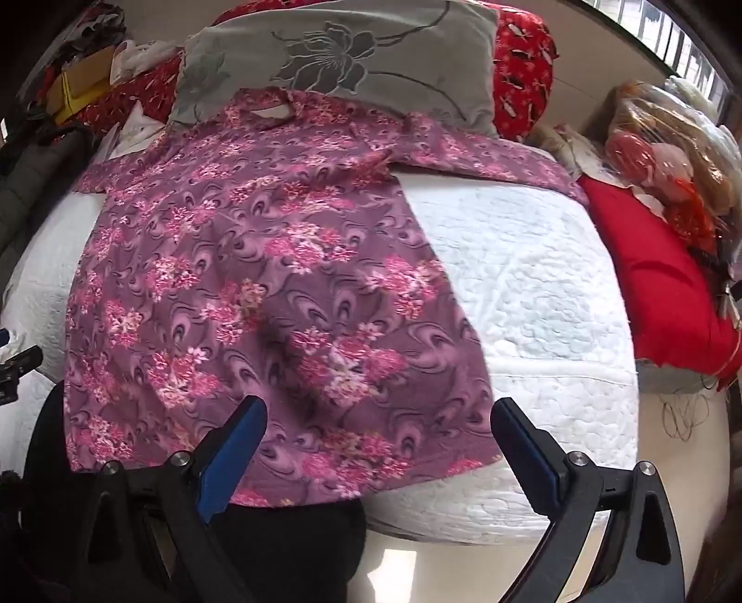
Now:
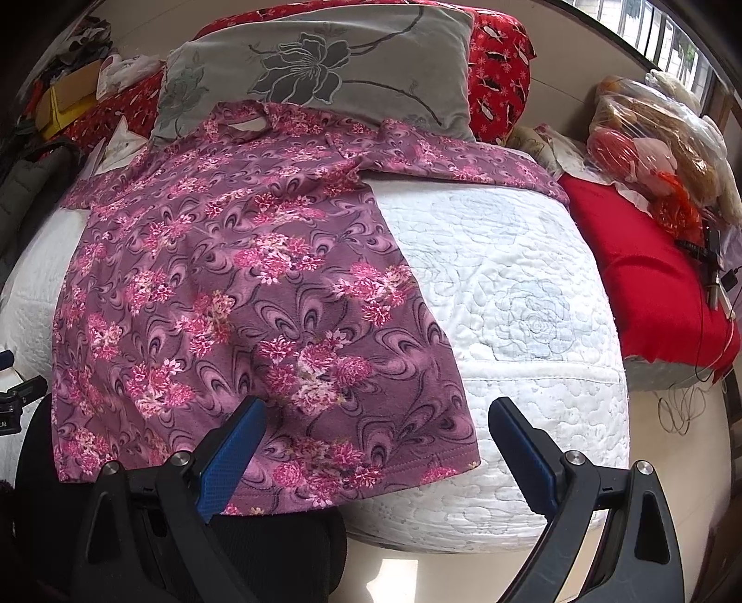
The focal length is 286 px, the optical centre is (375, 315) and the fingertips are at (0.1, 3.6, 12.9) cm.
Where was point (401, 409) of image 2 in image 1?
[432, 403]
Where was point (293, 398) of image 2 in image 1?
[326, 389]
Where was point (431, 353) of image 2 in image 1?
[462, 348]
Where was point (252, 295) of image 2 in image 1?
[284, 285]
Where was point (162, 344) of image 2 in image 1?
[186, 332]
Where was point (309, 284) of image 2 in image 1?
[342, 275]
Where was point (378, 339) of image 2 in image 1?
[410, 332]
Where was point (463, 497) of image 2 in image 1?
[484, 489]
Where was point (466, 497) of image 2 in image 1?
[486, 490]
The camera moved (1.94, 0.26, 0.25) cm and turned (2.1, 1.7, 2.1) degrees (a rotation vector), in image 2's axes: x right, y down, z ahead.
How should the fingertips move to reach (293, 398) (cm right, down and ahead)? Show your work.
Match in image 1: (326, 389)
Lens distortion: too large to triangulate
Estimated depth: about 19.2 cm
Right of the camera: about -5.8 cm
Down from the camera: about 5.9 cm
From the fingertips = (right, down, depth) - fingertips = (-5.8, 5.9, 19.2) - (0.1, 3.6, 12.9) = (-5.9, 2.3, 6.3) cm
Between the fingers? no
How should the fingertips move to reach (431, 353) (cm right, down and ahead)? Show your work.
Match in image 1: (462, 348)
Lens distortion: small
With the camera's turn undone = (462, 348) rotated by (-2.1, -1.7, -2.1) degrees = (455, 355)
Shift in x = 455 - 431 = 24 px
Pixels from centre = 455 - 375 = 80 px
Depth = (focal length * move right - pixels from centre * move ahead) / shift = (286 * 1.94 - 80 * 0.25) / 24 = (554.84 - 20) / 24 = 534.84 / 24 = 22.3 cm
Right of the camera = (x - centre x) * depth / focal length = (431 - 375) * 22.3 / 286 = 4.4 cm
Down from the camera = (y - centre y) * depth / focal length = (353 - 315) * 22.3 / 286 = 3.0 cm
From the fingertips = (right, down, depth) - fingertips = (4.4, 3.0, 22.3) - (0.1, 3.6, 12.9) = (4.3, -0.6, 9.4) cm
Between the fingers? no
